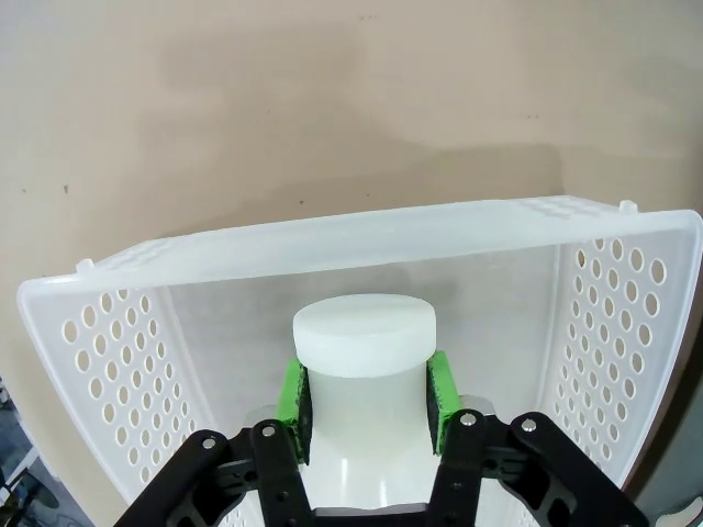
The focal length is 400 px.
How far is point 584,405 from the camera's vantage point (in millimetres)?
154

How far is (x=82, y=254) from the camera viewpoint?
6.56 inches

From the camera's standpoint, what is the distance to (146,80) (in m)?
0.136

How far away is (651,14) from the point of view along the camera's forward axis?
12.1 centimetres

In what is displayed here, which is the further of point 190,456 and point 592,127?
point 592,127

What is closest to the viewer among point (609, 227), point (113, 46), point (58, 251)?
point (609, 227)

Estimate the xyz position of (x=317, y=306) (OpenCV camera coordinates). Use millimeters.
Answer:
(-12, 14, 148)

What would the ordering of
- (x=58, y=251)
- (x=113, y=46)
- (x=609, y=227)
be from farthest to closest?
1. (x=58, y=251)
2. (x=113, y=46)
3. (x=609, y=227)

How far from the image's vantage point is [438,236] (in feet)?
0.283

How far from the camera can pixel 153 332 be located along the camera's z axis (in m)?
0.164

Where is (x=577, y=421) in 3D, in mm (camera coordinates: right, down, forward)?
(109, 73, 161)

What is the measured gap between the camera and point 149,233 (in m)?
0.163

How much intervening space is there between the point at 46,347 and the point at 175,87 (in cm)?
10.9

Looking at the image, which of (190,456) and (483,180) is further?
(483,180)

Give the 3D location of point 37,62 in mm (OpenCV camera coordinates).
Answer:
(-148, -98, 127)

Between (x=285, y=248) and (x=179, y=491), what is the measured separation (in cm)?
6.4

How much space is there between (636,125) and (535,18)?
0.068 metres

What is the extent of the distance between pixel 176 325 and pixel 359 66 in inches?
5.52

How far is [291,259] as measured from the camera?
88 millimetres

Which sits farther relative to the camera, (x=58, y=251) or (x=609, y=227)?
(x=58, y=251)

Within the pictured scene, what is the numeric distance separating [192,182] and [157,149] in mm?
21

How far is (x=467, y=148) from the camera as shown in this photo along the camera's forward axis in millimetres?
149

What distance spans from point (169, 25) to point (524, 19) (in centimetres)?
14.3
